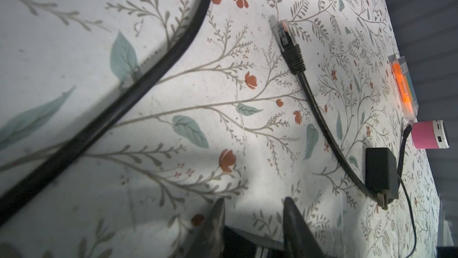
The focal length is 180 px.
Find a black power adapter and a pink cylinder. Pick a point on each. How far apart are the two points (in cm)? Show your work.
Black power adapter: at (380, 175), depth: about 21.8 cm
Pink cylinder: at (429, 137), depth: about 42.4 cm
Gap across the image: about 25.7 cm
Depth gap = 42.4 - 21.8 = 20.6 cm
Straight-line distance = sqrt(gap across the image^2 + depth gap^2) = sqrt(25.7^2 + 20.6^2) = 32.9 cm
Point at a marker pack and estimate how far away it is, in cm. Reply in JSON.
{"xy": [403, 88], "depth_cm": 43.3}
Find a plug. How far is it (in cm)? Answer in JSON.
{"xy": [289, 48], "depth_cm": 15.3}
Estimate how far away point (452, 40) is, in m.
0.489
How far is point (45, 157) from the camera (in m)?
0.061
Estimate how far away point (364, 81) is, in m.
0.291
